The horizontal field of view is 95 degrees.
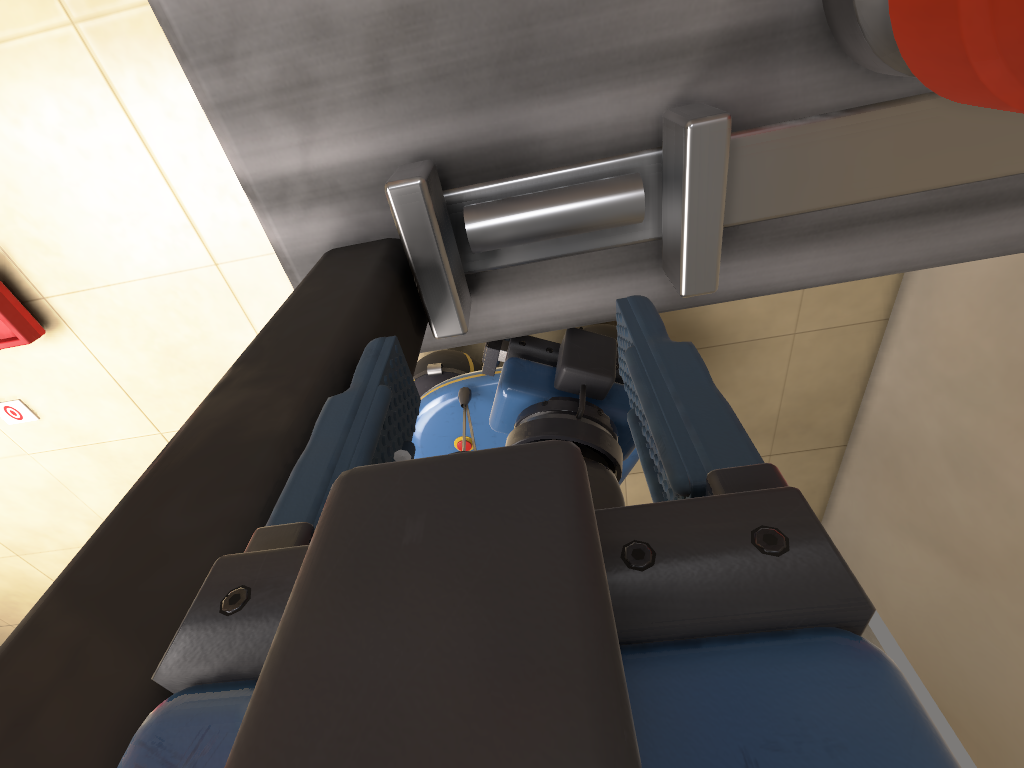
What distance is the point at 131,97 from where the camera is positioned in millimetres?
887

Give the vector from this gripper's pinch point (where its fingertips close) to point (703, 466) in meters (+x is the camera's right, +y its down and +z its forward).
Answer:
(0.036, 0.026, -0.069)

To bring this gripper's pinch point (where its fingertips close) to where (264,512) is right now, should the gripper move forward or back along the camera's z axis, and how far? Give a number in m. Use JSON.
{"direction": "back", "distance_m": 0.054}

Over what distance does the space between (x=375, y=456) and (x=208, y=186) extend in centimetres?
113.5

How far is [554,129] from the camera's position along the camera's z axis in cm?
21.0

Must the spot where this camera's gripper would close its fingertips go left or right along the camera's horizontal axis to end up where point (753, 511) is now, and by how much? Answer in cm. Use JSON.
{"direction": "right", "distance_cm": 3.5}

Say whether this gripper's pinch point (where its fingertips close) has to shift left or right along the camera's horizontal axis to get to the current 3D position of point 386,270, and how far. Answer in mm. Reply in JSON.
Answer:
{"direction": "left", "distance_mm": 56}

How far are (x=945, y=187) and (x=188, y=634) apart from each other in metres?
0.328

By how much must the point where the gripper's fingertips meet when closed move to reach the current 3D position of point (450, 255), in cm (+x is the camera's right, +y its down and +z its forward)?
(-2.8, -4.8, 5.6)

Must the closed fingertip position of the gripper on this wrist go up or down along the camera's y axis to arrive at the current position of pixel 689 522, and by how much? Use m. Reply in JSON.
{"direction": "down", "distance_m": 0.031}

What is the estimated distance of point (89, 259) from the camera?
1075 mm

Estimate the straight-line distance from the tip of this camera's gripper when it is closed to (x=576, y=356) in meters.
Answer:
0.118

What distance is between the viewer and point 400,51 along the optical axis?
192 mm

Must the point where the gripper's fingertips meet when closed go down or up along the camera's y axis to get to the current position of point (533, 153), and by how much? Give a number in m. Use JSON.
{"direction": "up", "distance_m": 0.095}

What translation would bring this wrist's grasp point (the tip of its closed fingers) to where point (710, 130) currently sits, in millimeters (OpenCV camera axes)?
(75, -85, 19)

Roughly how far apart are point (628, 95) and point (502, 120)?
5.5 centimetres

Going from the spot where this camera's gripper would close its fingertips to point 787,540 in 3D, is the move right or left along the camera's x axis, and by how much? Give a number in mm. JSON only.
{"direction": "right", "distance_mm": 38}

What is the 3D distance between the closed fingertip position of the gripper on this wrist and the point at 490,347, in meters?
0.149

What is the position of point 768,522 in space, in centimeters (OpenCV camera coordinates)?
(3.6, 2.0, 6.6)

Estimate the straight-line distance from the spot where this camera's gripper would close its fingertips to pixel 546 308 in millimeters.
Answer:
112
